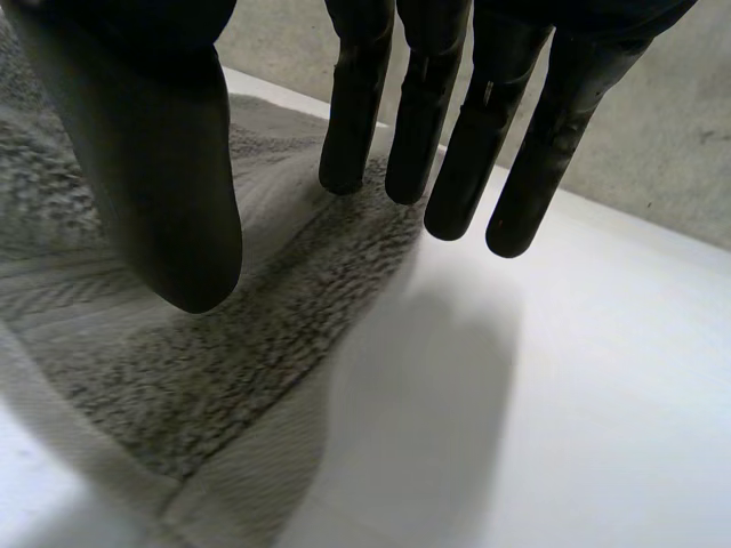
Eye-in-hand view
What's the spatial distance between the surface at (x=671, y=153) and the surface at (x=713, y=180) in centimetres?
=> 5.4 cm
which one closer to camera, the surface at (x=684, y=200) or the surface at (x=296, y=43)?
=> The surface at (x=684, y=200)
Tell me the distance between the camera and the surface at (x=713, y=180). (in centimetres)
=> 50.1 cm
Estimate how far the surface at (x=717, y=234) lies from the surface at (x=611, y=180) in the physical scene. (in centimetres)
=> 13.1 cm
Of the two, the surface at (x=314, y=37) and the surface at (x=717, y=234), which one is farther back?
=> The surface at (x=314, y=37)
